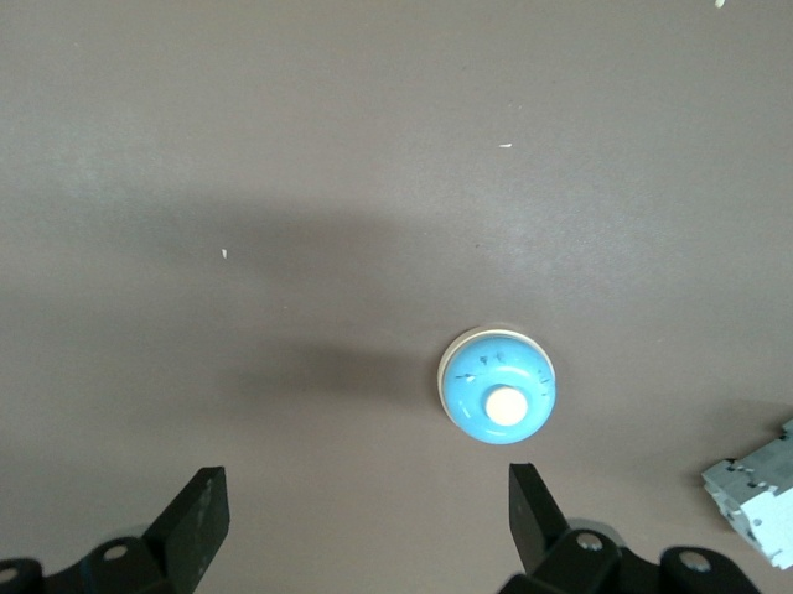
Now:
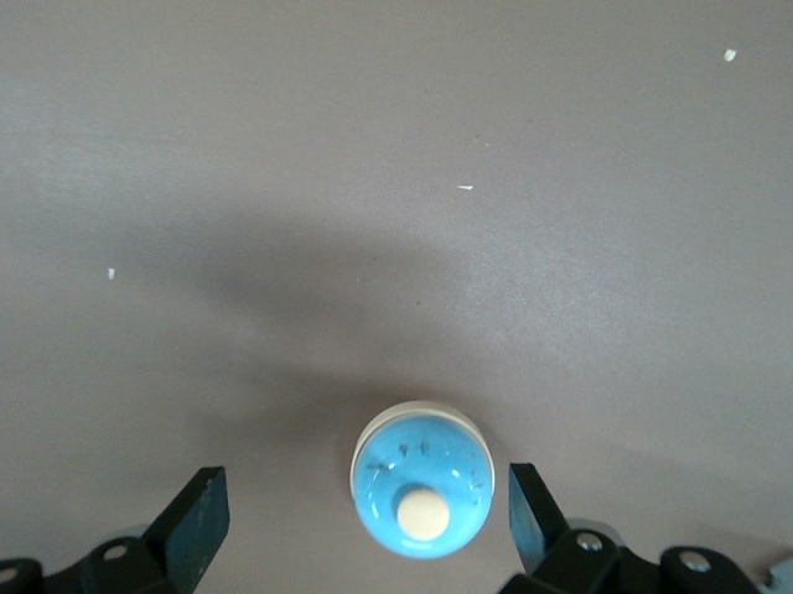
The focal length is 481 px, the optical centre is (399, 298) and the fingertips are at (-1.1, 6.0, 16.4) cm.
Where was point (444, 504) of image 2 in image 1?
[522, 396]
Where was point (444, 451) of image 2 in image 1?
[515, 357]
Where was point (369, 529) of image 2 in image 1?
[463, 425]
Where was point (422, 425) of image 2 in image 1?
[494, 341]
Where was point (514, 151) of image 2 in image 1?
[543, 110]
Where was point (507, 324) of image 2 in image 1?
[551, 255]
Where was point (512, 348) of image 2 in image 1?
[557, 273]
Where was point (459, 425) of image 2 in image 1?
[521, 338]
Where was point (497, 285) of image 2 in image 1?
[540, 223]
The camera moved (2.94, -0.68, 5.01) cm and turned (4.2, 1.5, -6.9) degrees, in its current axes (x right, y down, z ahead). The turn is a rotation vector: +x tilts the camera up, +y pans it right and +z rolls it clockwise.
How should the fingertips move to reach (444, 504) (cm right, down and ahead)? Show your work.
Same point in image 1: (522, 396)
Lens distortion: small
Without the rotation = (522, 396) rotated by (-4.2, -1.5, 6.9) degrees = (496, 446)
Shift in y = 446 − 504 = -58 px
Pixels from centre = 446 − 298 = 148 px
Depth = (focal length × move down − pixels from centre × move ahead) / shift = (481 × (-0.68) − 148 × 5.01) / (-58) = (-327.08 − 741.48) / (-58) = -1068.56 / (-58) = 18.4 cm
Right of the camera = (x − centre x) × depth / focal length = (444 − 399) × 18.4 / 481 = 1.7 cm
Down from the camera = (y − centre y) × depth / focal length = (504 − 298) × 18.4 / 481 = 7.9 cm
From the fingertips = (right, down, depth) − fingertips = (1.7, 7.9, 18.4) − (-1.1, 6.0, 16.4) = (2.8, 1.9, 2.0) cm
Between the fingers? no
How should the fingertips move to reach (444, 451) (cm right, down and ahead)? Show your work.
Same point in image 1: (515, 357)
Lens distortion: small
Without the rotation = (515, 357) rotated by (-4.2, -1.5, 6.9) degrees = (493, 406)
Shift in x = 493 − 444 = 49 px
Pixels from centre = 493 − 399 = 94 px
Depth = (focal length × move right − pixels from centre × move ahead) / shift = (481 × 2.94 − 94 × 5.01) / 49 = (1414.14 − 470.94) / 49 = 943.2 / 49 = 19.2 cm
Right of the camera = (x − centre x) × depth / focal length = (444 − 399) × 19.2 / 481 = 1.8 cm
Down from the camera = (y − centre y) × depth / focal length = (451 − 298) × 19.2 / 481 = 6.1 cm
From the fingertips = (right, down, depth) − fingertips = (1.8, 6.1, 19.2) − (-1.1, 6.0, 16.4) = (2.9, 0.1, 2.8) cm
Between the fingers? no
